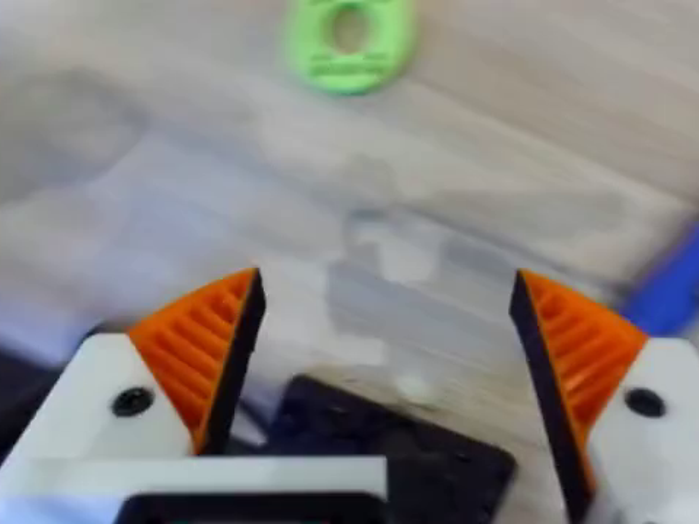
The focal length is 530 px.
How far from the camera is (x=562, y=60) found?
0.39 metres

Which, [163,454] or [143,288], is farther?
[143,288]

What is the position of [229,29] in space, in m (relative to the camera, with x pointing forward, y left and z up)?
(0.410, 0.091, 0.178)

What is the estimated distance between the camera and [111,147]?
430 millimetres

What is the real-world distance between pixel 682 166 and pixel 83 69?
1.544 ft

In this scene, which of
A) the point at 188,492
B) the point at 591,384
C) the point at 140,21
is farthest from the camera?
the point at 140,21

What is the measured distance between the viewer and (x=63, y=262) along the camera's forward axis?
44.5 cm

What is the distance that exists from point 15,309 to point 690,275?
0.53m

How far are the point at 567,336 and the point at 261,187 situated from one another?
1.054 feet

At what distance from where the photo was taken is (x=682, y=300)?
0.37 metres

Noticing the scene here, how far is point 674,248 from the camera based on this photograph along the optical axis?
408 millimetres

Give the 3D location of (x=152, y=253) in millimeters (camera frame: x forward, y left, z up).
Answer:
(439, 158, 7)

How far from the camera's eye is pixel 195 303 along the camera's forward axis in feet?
0.53

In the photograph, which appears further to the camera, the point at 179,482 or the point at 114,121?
the point at 114,121

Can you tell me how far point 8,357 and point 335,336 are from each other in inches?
10.59

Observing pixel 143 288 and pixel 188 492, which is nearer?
pixel 188 492

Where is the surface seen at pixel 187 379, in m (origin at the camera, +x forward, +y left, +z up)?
(0.133, 0.039, -0.029)

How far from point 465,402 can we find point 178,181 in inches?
11.56

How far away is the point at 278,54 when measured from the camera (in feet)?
1.34

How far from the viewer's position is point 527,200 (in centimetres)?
41.1

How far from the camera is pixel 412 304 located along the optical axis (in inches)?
16.93

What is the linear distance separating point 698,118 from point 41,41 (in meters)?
0.51

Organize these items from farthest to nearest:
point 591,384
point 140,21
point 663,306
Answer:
point 140,21 → point 663,306 → point 591,384
